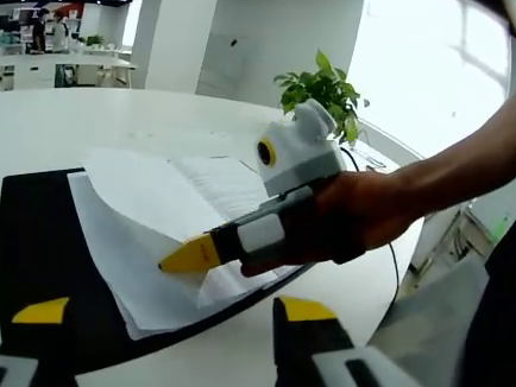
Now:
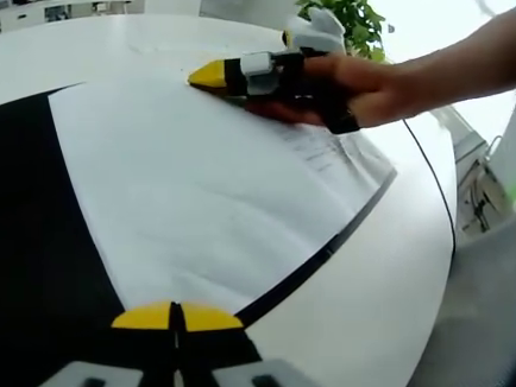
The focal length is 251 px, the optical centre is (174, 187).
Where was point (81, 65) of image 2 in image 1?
[91, 148]
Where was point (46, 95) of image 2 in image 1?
[66, 173]
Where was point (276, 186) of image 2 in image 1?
hidden
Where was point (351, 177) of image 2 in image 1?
hidden
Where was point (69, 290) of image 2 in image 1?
[86, 307]
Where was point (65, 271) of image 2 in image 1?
[84, 297]
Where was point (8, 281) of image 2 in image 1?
[46, 300]
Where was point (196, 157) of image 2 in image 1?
[170, 236]
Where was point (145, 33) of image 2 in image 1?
[144, 117]
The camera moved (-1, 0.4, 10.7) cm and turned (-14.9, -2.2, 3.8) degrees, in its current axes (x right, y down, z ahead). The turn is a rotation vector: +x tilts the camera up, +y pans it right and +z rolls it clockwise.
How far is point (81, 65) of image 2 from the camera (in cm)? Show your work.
Match in image 1: (91, 148)
Lens distortion: too large to triangulate
Depth by eye ≈ 34.5 cm
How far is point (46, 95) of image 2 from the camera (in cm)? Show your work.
Match in image 1: (66, 173)
Lens distortion: too large to triangulate
Depth by eye ≈ 26.8 cm
